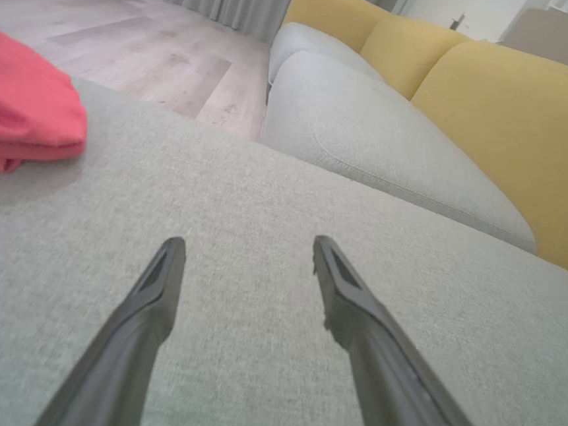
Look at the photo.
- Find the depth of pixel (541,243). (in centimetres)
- Looks like 75.5 centimetres.
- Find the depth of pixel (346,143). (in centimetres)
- Looks like 62.3 centimetres.
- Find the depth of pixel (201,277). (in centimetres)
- Looks like 18.6 centimetres.
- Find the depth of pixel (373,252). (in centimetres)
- Looks like 28.3 centimetres.
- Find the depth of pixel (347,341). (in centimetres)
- Looks like 8.4 centimetres.
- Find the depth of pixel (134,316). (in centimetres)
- Looks like 7.0 centimetres.
